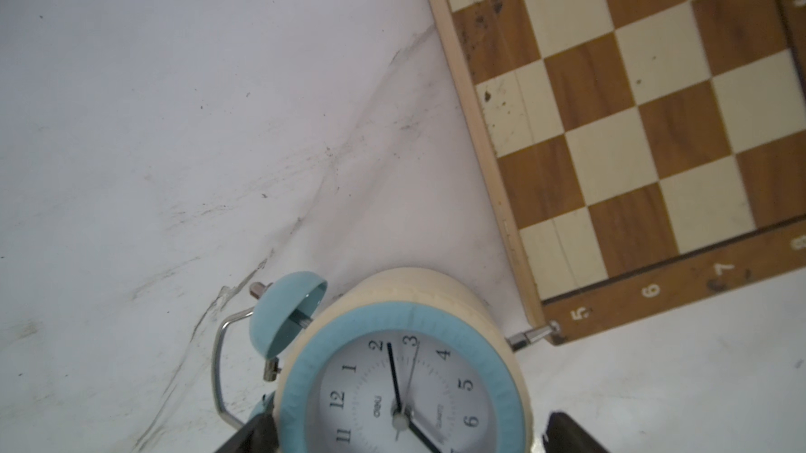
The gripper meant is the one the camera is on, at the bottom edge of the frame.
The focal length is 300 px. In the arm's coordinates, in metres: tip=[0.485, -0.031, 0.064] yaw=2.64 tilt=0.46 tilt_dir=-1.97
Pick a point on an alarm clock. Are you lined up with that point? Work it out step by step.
Alarm clock: at (405, 412)
Going straight down, the gripper lands at: (412, 422)
Gap right in the image: about -0.003 m
Gap up in the image: about 0.003 m
Image right, in the arm's axes = (cos(yaw), sin(yaw)) = (cos(2.64), sin(2.64)) = (-0.877, 0.481)
Image up, in the arm's axes = (-sin(yaw), cos(yaw)) = (-0.481, -0.877)
Move = gap right * image right + gap up * image up = -0.003 * (-0.877, 0.481) + 0.003 * (-0.481, -0.877) = (0.001, -0.004) m
Target = tip + move = (0.485, -0.031) + (0.001, -0.004) = (0.486, -0.035) m
Distance to move = sqrt(0.001^2 + (-0.004)^2) = 0.004 m
Lined up (within 0.02 m)? 0.004 < 0.02, so yes
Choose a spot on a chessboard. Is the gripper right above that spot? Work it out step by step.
Chessboard: at (644, 141)
Going straight down, the gripper lands at: (412, 422)
Gap right in the image: about 0.084 m
Gap up in the image: about 0.092 m
Image right, in the arm's axes = (cos(yaw), sin(yaw)) = (cos(2.64), sin(2.64)) = (-0.877, 0.481)
Image up, in the arm's axes = (-sin(yaw), cos(yaw)) = (-0.481, -0.877)
Move = gap right * image right + gap up * image up = 0.084 * (-0.877, 0.481) + 0.092 * (-0.481, -0.877) = (-0.118, -0.040) m
Target = tip + move = (0.485, -0.031) + (-0.118, -0.040) = (0.367, -0.071) m
Distance to move = sqrt((-0.118)^2 + (-0.040)^2) = 0.125 m
Lined up (within 0.02 m)? 0.125 >= 0.02, so no
